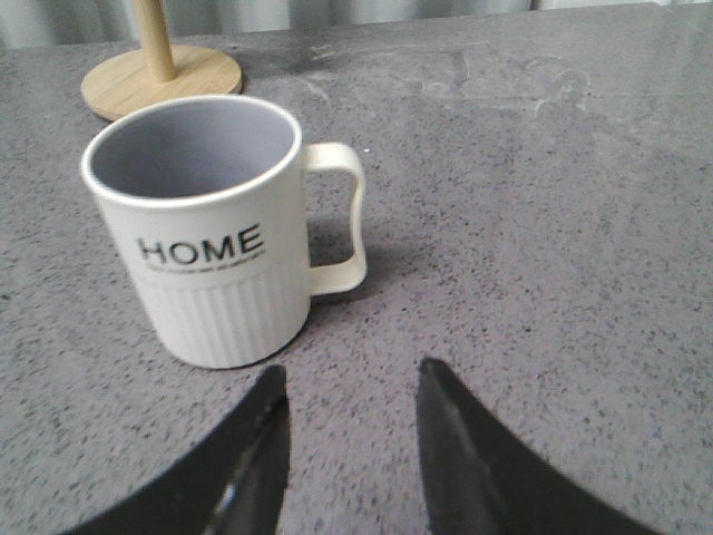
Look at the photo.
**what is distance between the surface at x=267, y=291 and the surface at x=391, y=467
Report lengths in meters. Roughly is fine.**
Somewhere around 0.09 meters.

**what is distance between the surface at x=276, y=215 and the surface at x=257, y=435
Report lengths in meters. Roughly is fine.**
Somewhere around 0.13 meters.

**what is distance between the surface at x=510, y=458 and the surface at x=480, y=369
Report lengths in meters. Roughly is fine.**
Somewhere around 0.18 meters.

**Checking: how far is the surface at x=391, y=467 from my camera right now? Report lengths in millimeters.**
About 214 millimeters from the camera.

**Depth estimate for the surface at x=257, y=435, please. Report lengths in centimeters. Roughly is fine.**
Somewhere near 8 centimeters.

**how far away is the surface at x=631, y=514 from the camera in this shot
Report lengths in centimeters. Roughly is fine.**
I'd estimate 20 centimeters.

